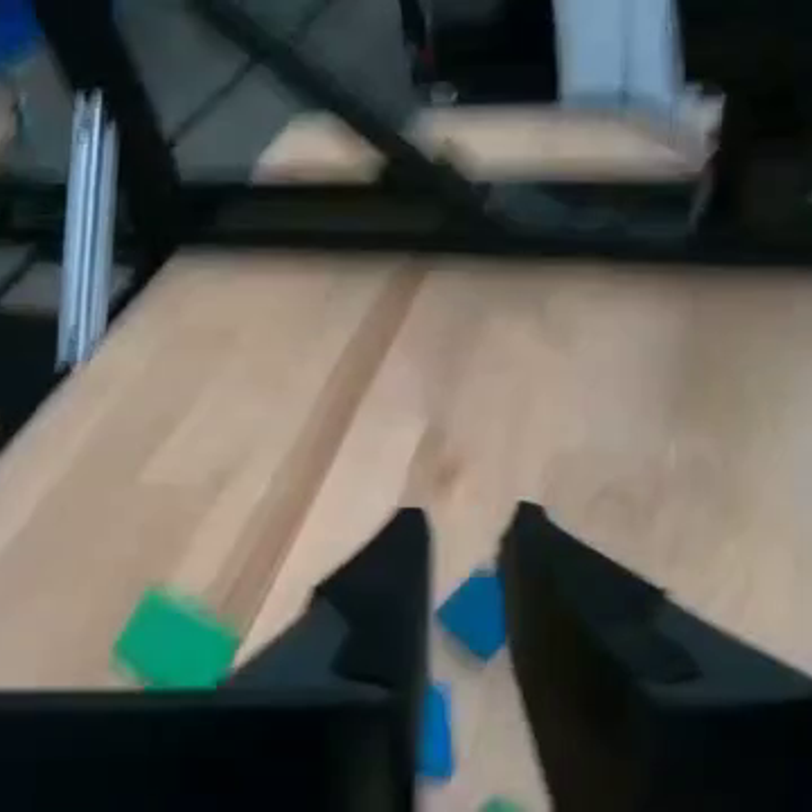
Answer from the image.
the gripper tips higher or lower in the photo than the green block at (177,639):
higher
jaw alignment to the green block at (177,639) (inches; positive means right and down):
[-4, 5]
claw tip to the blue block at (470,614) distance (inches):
7
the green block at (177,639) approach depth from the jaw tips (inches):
5
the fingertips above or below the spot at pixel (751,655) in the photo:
above
